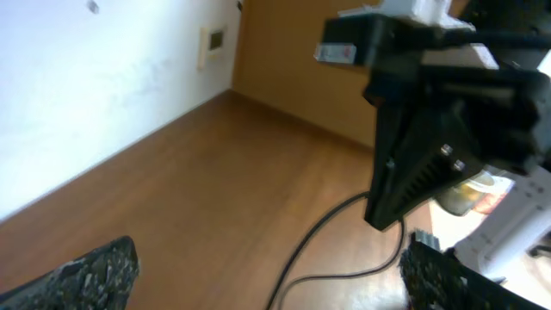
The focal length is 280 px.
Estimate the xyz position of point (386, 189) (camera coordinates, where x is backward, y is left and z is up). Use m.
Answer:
(-0.167, -0.067, -0.020)

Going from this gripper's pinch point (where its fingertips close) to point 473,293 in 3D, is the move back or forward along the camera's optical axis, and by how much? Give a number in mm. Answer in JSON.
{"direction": "back", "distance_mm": 30}

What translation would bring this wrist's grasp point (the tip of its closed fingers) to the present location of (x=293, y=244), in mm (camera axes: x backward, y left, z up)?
(-501, -37, -156)

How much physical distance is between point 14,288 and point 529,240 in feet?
2.470

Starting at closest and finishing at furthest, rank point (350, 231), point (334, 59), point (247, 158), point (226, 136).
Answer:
1. point (334, 59)
2. point (350, 231)
3. point (247, 158)
4. point (226, 136)

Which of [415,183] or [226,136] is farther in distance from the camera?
[226,136]

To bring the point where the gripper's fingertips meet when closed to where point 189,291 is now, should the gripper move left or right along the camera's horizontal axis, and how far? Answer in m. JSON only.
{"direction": "left", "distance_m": 0.144}

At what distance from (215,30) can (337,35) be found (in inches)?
32.80

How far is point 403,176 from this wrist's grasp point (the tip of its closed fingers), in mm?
102

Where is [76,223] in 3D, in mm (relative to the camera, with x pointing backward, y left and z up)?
(-517, 373, -127)

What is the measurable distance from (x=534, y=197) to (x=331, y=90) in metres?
0.696

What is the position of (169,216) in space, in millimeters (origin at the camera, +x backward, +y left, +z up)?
(-577, 221, -127)

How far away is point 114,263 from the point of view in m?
0.081

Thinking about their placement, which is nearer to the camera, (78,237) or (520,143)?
(520,143)

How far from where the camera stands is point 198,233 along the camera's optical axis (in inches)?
22.08

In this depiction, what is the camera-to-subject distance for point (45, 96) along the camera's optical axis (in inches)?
18.67

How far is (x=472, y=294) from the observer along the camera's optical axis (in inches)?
2.60

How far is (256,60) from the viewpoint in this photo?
102.8 centimetres

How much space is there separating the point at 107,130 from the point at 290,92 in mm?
621

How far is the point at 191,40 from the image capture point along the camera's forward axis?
78.1cm

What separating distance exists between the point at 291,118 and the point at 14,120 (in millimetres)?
773

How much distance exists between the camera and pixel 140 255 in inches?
19.60

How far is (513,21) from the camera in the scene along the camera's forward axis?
15.3 centimetres

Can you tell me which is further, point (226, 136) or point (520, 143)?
point (226, 136)

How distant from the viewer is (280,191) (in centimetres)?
71.5

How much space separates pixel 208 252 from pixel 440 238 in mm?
586

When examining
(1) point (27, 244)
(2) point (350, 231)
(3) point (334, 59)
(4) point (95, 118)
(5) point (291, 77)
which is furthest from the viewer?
(5) point (291, 77)
